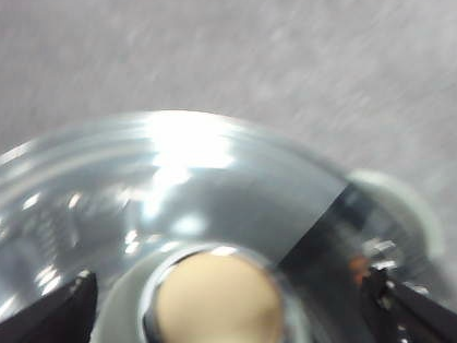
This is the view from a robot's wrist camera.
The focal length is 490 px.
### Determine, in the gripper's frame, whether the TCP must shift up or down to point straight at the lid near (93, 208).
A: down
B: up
A

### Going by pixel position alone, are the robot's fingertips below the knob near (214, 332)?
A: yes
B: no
B

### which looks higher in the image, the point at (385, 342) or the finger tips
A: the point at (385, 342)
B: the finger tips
B

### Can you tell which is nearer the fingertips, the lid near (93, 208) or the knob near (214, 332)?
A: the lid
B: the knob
B

